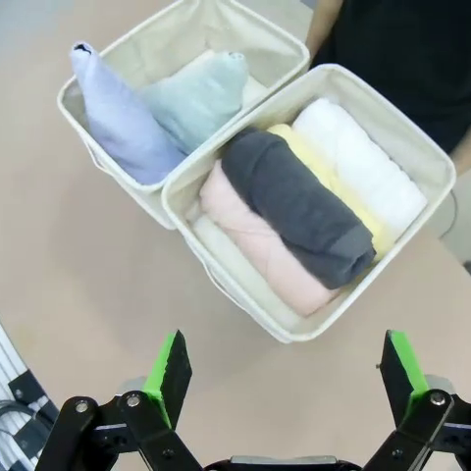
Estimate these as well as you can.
The maximum extent of the towel at pixel (x=320, y=230) is roughly 8 inches.
The distance between the lens and the towel at pixel (x=320, y=230) is 14 inches.
A gripper closing on the towel at pixel (x=320, y=230) needs an opening of about 3 inches.
